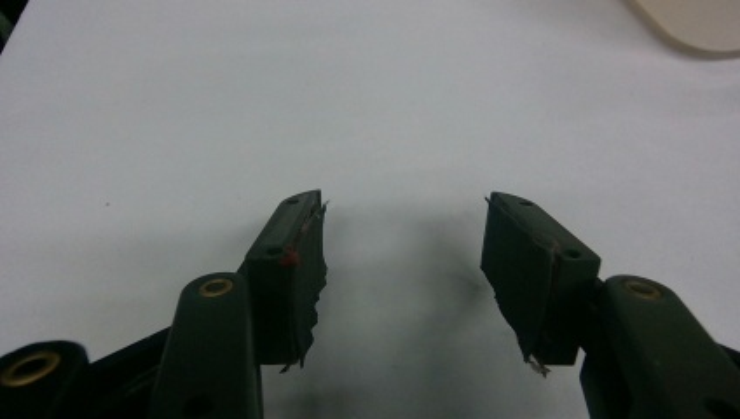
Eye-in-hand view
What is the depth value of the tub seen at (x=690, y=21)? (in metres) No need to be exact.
0.17 metres
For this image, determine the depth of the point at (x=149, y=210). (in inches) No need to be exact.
5 inches
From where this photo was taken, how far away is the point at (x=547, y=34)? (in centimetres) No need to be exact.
17 centimetres
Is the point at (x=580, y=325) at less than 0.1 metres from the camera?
yes
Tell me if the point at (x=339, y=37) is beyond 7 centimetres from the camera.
yes
